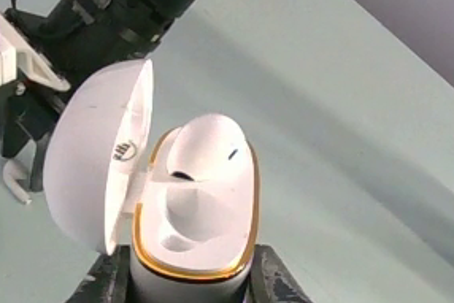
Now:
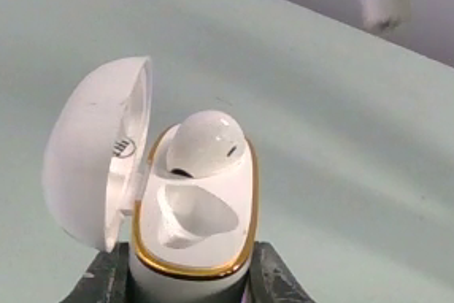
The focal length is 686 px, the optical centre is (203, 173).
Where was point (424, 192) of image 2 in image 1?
[361, 148]
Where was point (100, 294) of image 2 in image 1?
on the gripper
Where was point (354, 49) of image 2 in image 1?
[324, 0]
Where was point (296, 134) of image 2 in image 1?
[266, 66]
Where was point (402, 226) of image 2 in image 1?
[340, 173]
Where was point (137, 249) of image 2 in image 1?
moved
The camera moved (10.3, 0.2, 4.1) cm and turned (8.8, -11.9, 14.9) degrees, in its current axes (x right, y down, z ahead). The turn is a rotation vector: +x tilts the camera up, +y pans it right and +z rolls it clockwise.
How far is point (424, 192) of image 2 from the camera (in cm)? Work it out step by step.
Match in image 1: (361, 148)
Lens distortion: small
Corrected for the turn = (361, 148) rotated by (-8.8, 11.9, -14.9) degrees = (521, 193)
Disparity in x = 521 - 424 = 97 px
Pixels from centre = 521 - 203 = 318 px
Depth = (focal length × move right - pixels from centre × move ahead) / disparity = (686 × 10.3 - 318 × 4.1) / 97 = (7065.8 - 1303.8) / 97 = 5762 / 97 = 59.4 cm
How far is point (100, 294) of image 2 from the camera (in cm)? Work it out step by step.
Match in image 1: it moves with the camera, so can't triangulate
Depth ≈ 11.3 cm
